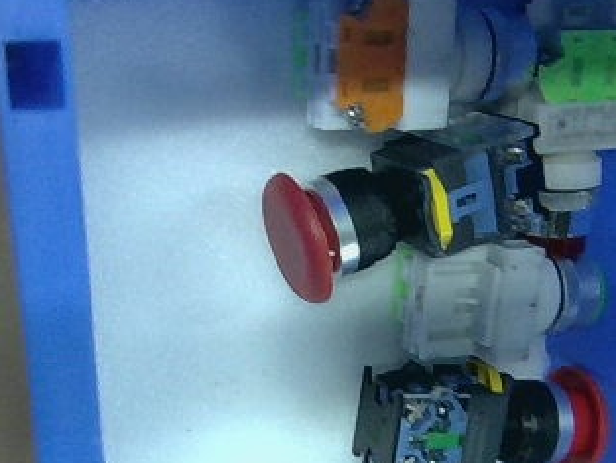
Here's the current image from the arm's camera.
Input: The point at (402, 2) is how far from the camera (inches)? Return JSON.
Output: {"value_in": 10.4}
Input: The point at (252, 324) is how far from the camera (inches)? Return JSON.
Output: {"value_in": 11.7}
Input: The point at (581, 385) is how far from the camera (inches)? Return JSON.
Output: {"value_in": 12.5}
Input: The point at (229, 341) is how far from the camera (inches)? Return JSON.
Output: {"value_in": 11.7}
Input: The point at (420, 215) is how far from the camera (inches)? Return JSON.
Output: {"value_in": 10.6}
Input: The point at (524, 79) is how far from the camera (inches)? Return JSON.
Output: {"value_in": 11.0}
